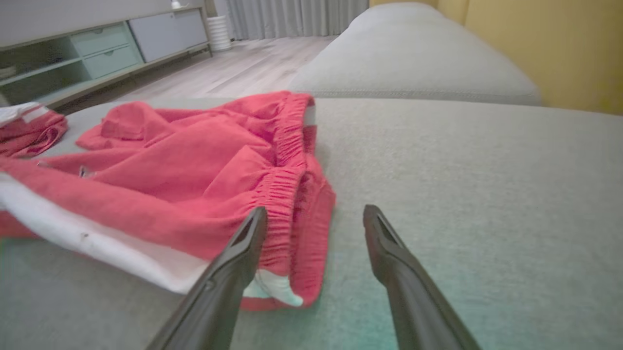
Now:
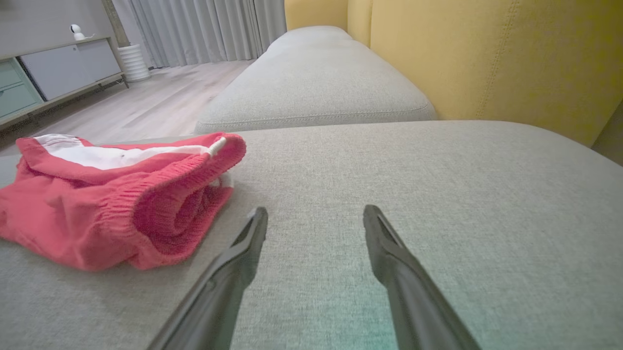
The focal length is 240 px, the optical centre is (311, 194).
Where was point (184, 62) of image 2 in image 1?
[262, 35]
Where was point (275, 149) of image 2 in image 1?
[382, 114]
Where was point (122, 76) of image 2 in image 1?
[208, 45]
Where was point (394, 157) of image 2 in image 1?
[512, 133]
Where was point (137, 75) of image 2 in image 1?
[221, 45]
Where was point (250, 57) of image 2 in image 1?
[326, 33]
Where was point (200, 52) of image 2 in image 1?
[279, 26]
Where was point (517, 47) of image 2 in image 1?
out of view
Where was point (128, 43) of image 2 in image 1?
[216, 13]
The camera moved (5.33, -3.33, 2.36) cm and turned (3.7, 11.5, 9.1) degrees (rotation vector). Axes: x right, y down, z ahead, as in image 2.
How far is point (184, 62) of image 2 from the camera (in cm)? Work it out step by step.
Same point in image 1: (262, 35)
Lens distortion: small
Without the rotation = (262, 35) rotated by (-3.7, -11.5, -9.1) degrees = (187, 60)
Parallax in x = 187 - 184 = 3 px, too small to triangulate
Depth by eye ≈ 328.8 cm
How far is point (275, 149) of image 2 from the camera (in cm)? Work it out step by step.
Same point in image 1: (382, 114)
Lens distortion: small
Without the rotation = (382, 114) rotated by (-3.7, -11.5, -9.1) degrees = (320, 127)
Parallax in x = 320 - 275 = 45 px
Pixels from centre = 320 - 311 = 9 px
Depth = (focal length × move right - pixels from centre × move ahead) / parallax = (240 × 5.33 - 9 × 2.36) / 45 = (1279.2 - 21.24) / 45 = 1257.96 / 45 = 28.0 cm
